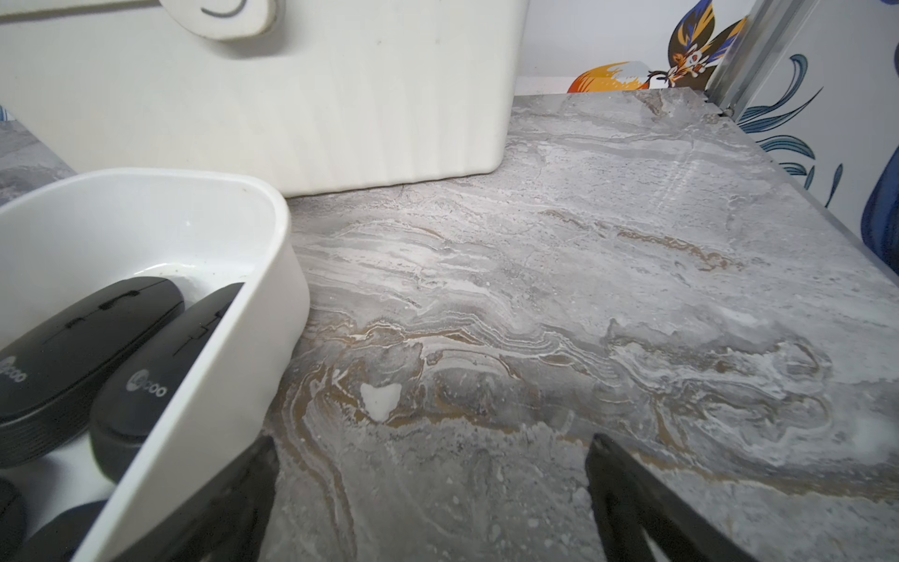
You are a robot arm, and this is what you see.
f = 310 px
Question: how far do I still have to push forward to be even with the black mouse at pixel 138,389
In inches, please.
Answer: About 1.2 in.

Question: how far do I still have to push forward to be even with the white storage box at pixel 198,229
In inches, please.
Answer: About 4.7 in.

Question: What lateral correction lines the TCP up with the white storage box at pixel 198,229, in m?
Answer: From here, 0.145 m to the left.

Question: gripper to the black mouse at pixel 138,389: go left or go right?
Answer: Pretty sure it's left.

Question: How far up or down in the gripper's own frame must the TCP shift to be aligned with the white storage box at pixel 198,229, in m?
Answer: The gripper should go 0.026 m up.

